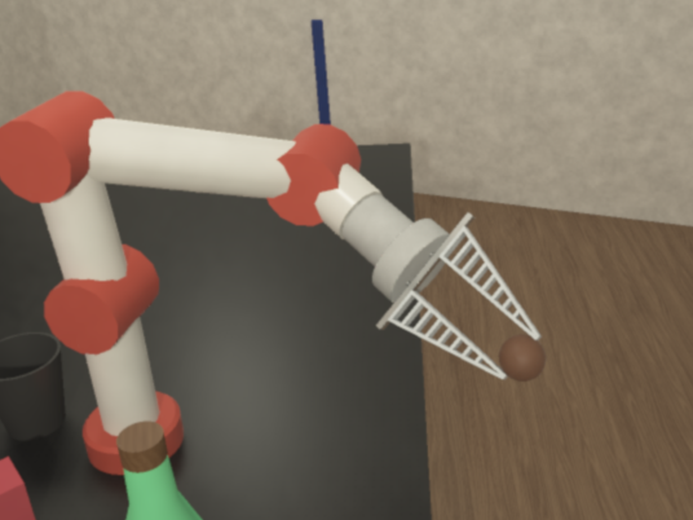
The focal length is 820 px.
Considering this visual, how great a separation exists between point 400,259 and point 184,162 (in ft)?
0.701

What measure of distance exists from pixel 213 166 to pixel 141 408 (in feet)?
0.867

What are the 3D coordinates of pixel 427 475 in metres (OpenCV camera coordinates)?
(0.079, 0.210, 0.811)

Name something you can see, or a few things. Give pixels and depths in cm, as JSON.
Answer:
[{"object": "ball", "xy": [522, 357], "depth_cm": 68.2}]

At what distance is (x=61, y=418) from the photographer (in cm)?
91.5

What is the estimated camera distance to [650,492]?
1.922 metres

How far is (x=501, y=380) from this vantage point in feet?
7.624

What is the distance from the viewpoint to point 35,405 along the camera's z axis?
87.5 cm

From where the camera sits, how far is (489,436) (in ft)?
6.975

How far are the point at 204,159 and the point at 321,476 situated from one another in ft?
1.088

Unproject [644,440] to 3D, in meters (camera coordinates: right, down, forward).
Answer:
(0.751, 0.453, 2.073)

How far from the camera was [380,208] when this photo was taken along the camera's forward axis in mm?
754

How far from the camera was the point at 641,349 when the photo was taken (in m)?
2.406

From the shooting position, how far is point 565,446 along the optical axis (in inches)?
81.61
